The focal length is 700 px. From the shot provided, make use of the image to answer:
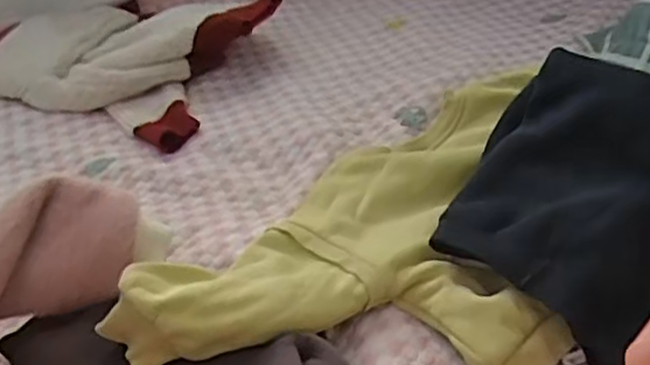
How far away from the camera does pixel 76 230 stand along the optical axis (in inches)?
22.86

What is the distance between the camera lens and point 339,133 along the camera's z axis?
0.85 meters

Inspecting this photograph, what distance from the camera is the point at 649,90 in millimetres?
724

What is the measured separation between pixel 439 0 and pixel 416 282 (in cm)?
67.1

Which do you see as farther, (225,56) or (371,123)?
(225,56)

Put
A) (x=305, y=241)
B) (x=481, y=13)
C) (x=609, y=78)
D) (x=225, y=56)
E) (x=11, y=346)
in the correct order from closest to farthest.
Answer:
(x=11, y=346) < (x=305, y=241) < (x=609, y=78) < (x=225, y=56) < (x=481, y=13)

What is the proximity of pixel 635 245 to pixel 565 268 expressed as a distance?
6.1cm

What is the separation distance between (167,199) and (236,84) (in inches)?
10.30

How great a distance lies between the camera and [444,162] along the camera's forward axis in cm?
73.4

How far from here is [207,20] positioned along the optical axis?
36.40 inches

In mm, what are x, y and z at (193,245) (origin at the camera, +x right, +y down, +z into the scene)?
(-133, 64, 706)

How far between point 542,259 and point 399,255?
0.403 feet

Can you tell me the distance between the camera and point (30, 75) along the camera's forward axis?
999 mm

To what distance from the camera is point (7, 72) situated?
3.321 feet

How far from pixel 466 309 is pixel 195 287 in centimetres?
21.6

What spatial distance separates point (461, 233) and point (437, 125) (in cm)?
24.3

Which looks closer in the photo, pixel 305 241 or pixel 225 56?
pixel 305 241

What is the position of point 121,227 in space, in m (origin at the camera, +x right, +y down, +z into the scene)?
(-0.172, 0.039, 0.593)

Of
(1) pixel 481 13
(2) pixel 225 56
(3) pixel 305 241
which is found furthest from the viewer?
(1) pixel 481 13

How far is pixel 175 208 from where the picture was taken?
2.522ft

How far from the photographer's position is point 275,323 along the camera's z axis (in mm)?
548

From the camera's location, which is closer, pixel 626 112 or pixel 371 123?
pixel 626 112

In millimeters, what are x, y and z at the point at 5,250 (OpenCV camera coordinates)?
(-253, 53, 553)
